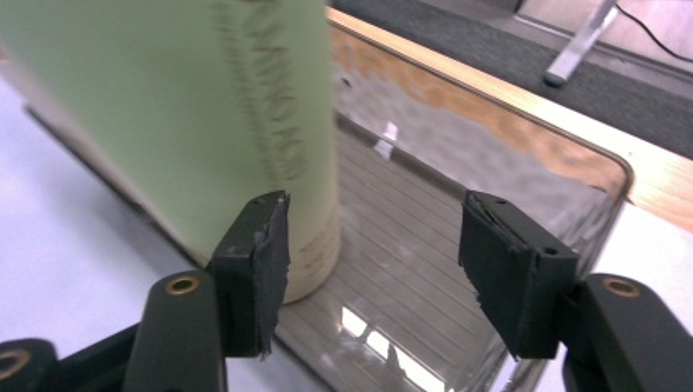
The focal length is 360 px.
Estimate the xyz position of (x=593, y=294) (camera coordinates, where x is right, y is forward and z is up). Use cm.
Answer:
(4.3, 6.2, -1.7)

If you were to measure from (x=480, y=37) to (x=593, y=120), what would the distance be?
117.3 cm

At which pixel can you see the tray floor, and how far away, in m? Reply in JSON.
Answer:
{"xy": [424, 272], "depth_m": 0.212}

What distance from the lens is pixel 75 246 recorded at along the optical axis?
22.6 centimetres

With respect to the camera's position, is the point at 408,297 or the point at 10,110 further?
the point at 10,110

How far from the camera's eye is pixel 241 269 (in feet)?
0.228

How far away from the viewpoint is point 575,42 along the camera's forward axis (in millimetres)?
1246

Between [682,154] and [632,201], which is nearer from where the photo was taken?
[632,201]

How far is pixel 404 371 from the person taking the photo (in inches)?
7.28

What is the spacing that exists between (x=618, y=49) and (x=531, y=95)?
1304 millimetres

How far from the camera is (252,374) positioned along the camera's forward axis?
186mm

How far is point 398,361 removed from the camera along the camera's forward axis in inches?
7.38

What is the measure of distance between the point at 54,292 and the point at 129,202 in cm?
6.6

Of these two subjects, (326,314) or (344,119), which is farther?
(344,119)

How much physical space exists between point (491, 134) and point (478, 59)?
3.956 ft

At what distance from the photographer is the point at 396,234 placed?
226 mm

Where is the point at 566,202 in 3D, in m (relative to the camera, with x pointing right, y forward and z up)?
(0.119, 0.196, -0.004)

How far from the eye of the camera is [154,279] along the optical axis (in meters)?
0.214

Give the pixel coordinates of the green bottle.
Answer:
(197,105)
